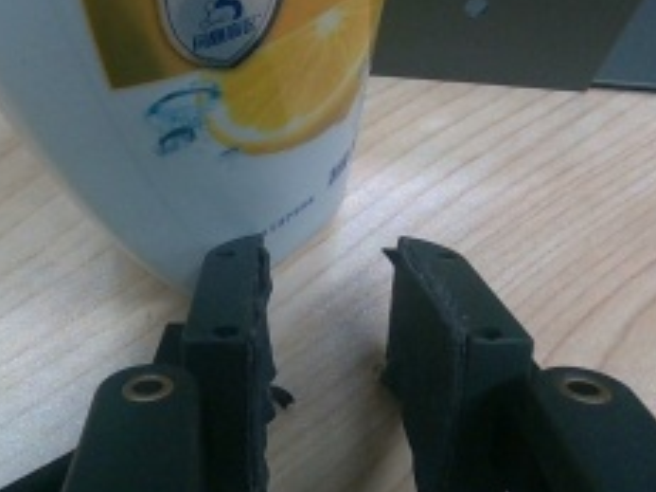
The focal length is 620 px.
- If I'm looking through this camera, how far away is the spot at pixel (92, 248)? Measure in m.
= 0.116
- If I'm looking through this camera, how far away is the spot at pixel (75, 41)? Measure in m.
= 0.058
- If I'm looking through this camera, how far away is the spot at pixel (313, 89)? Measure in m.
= 0.083
